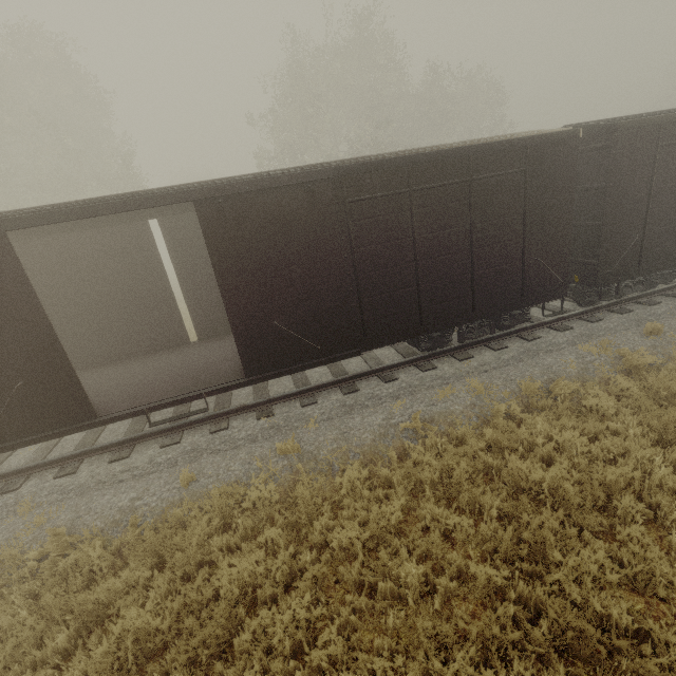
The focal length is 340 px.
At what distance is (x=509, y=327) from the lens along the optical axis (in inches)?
368

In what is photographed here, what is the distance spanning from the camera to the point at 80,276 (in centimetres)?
840

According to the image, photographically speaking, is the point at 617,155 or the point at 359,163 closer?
the point at 359,163

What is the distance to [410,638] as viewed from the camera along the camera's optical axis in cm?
399

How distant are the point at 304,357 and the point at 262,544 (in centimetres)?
336

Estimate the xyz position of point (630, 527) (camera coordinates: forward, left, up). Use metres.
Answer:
(4.74, -4.10, -2.66)

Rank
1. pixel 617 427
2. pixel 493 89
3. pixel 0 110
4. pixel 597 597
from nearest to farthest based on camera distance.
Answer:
pixel 597 597, pixel 617 427, pixel 0 110, pixel 493 89

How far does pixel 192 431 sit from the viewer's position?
7.68 m

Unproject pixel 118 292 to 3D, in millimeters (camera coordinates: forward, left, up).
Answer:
(8766, 5684, 1192)

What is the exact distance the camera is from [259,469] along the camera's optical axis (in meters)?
6.41

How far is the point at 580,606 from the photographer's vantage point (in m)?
3.71

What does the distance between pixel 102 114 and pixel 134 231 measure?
80.9ft

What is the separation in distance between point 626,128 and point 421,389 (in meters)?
7.22

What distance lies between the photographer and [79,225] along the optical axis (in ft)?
25.7

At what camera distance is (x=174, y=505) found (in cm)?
601

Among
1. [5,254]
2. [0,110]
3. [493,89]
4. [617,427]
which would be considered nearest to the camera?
[5,254]

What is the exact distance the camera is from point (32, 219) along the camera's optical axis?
198 inches

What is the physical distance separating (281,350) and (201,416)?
2701 millimetres

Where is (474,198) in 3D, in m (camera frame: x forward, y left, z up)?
(6.96, -2.82, 2.88)

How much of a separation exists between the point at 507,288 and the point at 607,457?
12.8 feet

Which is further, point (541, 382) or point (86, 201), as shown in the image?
point (541, 382)

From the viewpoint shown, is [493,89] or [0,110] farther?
[493,89]

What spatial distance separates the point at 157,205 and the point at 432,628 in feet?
22.9
